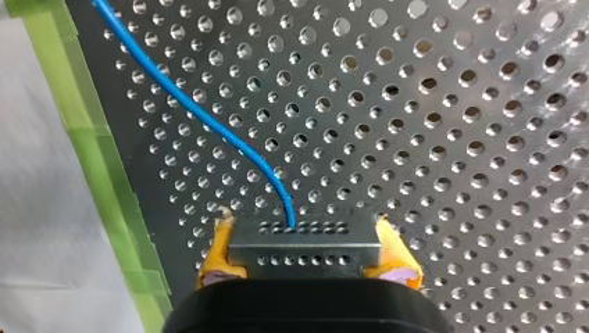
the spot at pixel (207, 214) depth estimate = 31.0 cm.
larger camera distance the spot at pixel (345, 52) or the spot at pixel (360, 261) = The spot at pixel (345, 52).
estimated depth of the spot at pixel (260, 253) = 11.2 cm.
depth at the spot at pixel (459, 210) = 25.4 cm.
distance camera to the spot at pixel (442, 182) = 25.3 cm.
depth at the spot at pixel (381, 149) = 25.2 cm.
